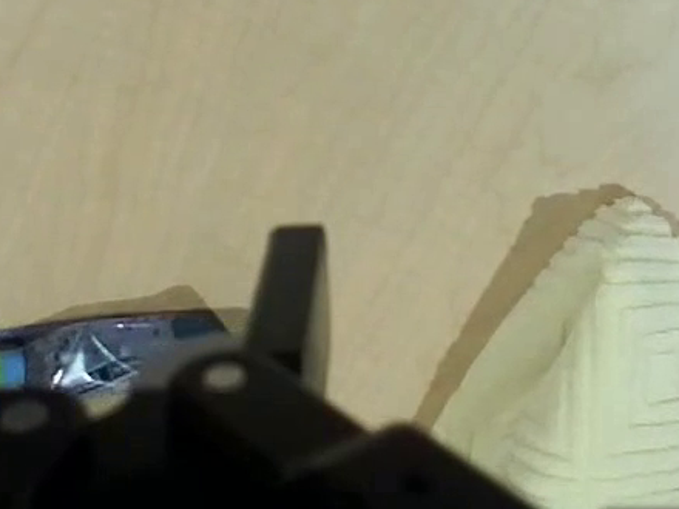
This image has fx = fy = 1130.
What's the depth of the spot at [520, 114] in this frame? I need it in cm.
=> 49.1 centimeters.
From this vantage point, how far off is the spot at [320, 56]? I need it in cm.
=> 48.6 centimeters.
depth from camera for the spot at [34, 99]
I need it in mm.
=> 502 millimeters.
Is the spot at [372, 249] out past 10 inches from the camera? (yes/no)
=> Yes.
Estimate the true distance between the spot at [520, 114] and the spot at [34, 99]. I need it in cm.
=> 21.3 centimeters.
